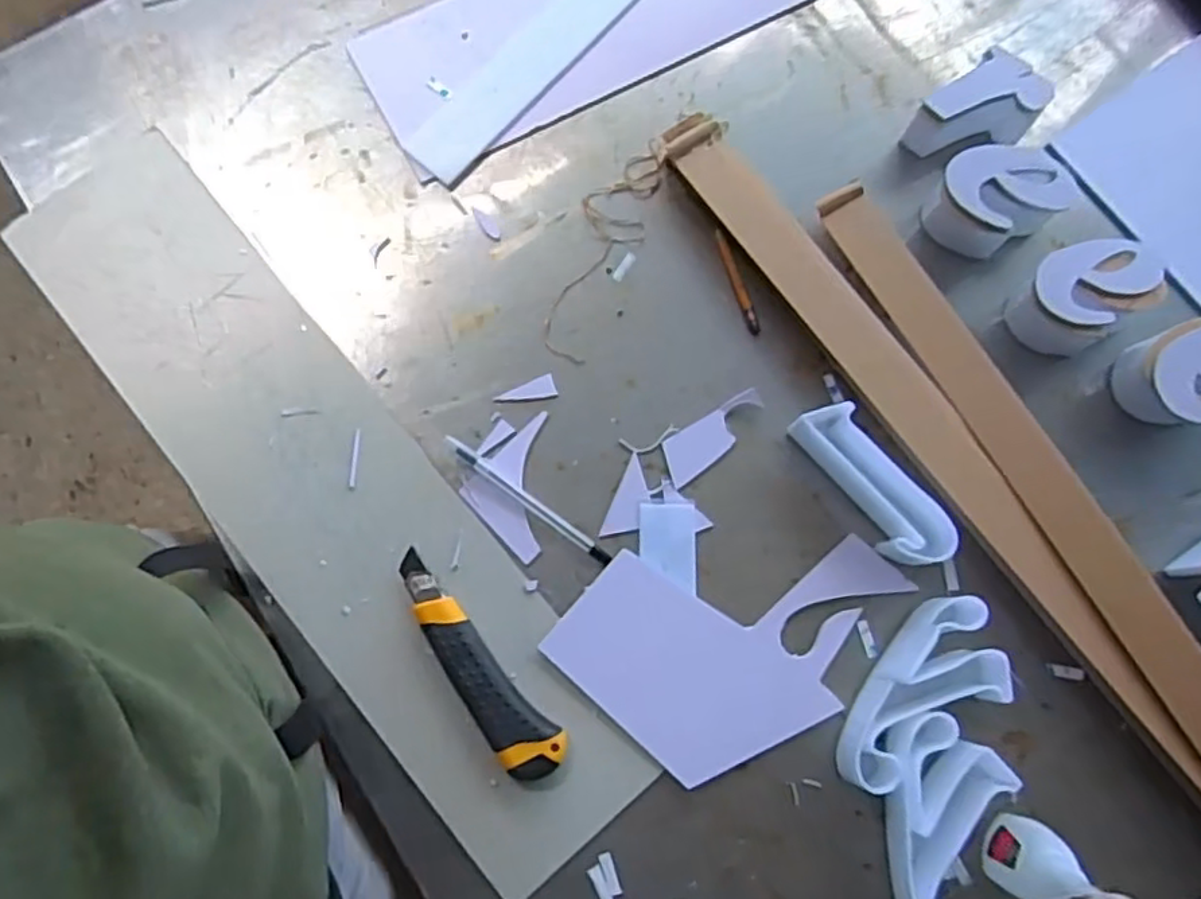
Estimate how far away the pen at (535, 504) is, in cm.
56.5
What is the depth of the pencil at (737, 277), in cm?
61.2
